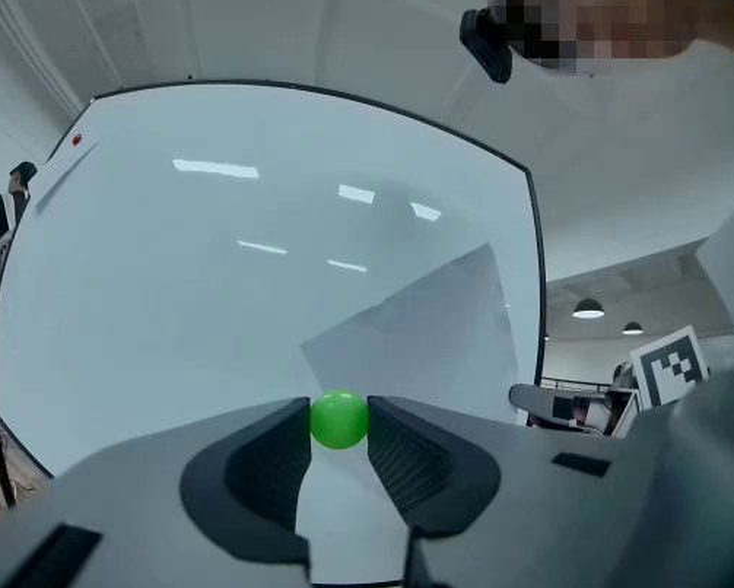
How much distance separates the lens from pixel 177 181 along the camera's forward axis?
24.2 centimetres

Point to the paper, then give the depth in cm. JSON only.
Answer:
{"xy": [428, 324], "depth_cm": 30.3}

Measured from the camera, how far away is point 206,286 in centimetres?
23.7

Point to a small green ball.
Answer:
(339,419)

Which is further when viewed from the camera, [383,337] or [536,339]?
[536,339]

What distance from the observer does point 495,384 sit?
0.318 m

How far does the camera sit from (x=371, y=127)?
33.9cm

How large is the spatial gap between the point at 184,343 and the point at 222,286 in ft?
0.290

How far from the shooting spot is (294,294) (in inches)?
10.40

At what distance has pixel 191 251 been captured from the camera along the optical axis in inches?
9.35

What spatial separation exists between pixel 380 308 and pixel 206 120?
1.451 feet

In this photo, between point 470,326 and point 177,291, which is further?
point 470,326

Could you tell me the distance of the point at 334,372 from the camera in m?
0.261

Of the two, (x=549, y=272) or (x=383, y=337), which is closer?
(x=383, y=337)

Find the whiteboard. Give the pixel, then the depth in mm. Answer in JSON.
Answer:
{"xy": [216, 280], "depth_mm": 242}

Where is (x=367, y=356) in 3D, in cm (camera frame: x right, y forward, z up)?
(0.1, 27.4, -8.0)

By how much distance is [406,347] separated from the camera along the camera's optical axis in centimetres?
28.9

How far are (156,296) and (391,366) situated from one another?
326 millimetres

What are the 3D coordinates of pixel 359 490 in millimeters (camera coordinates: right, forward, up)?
(-4, 239, -265)

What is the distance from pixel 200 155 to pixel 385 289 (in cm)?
36.0
